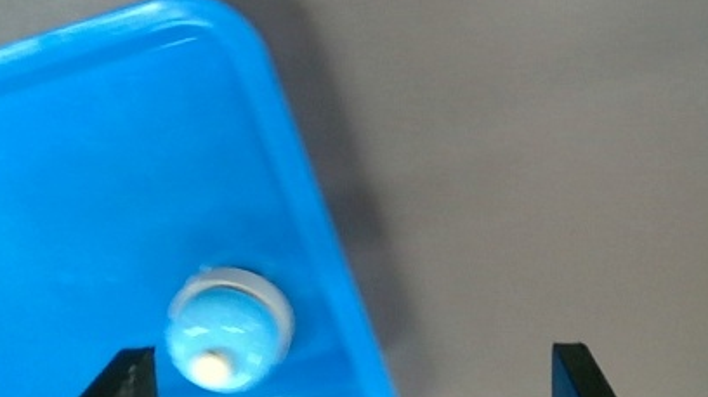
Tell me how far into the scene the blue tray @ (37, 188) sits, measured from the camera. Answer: 354 millimeters
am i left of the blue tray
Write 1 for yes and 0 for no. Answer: 0
